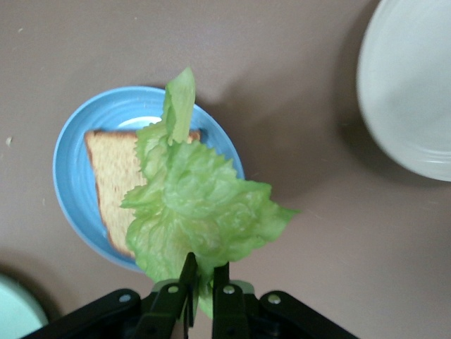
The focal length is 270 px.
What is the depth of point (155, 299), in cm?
11.2
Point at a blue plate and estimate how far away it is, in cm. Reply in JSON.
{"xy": [127, 109], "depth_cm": 27.5}
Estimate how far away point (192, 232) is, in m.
0.144
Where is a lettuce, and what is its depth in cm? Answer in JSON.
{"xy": [193, 206], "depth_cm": 14.4}
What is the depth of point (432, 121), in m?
0.255
